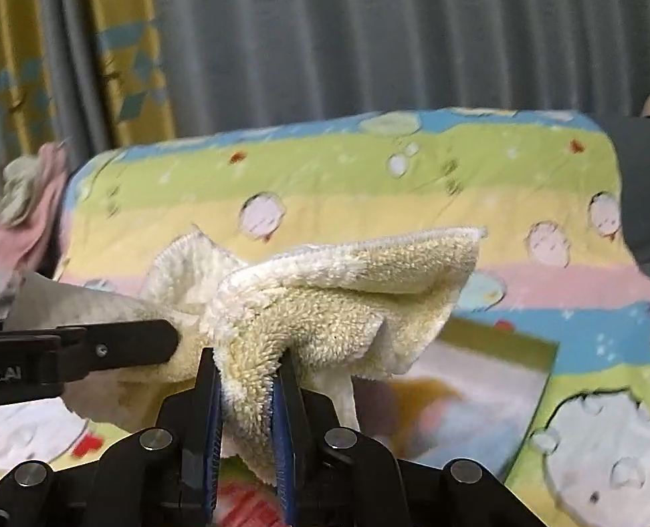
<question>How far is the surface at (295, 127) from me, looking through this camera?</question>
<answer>The camera is 73.1 cm from the surface at (295, 127).</answer>
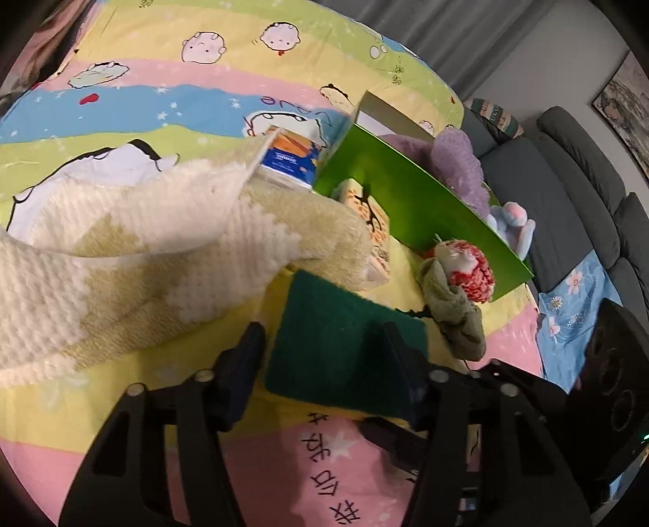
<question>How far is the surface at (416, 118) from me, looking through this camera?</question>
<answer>The camera is 54.6 cm from the surface at (416, 118).</answer>
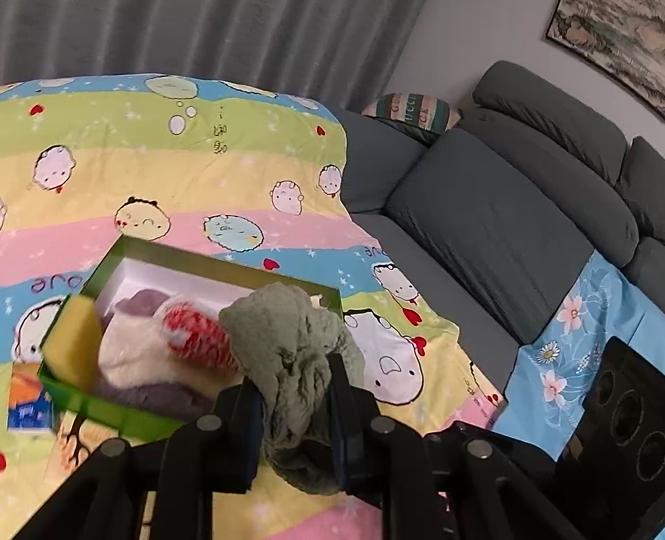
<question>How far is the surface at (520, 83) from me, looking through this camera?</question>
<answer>The camera is 81.1 cm from the surface at (520, 83).</answer>
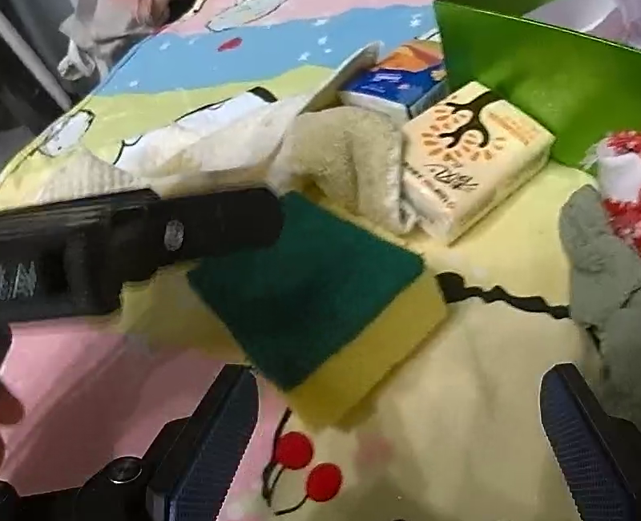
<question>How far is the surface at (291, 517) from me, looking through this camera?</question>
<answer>The camera is 14.7 cm from the surface at (291, 517).</answer>
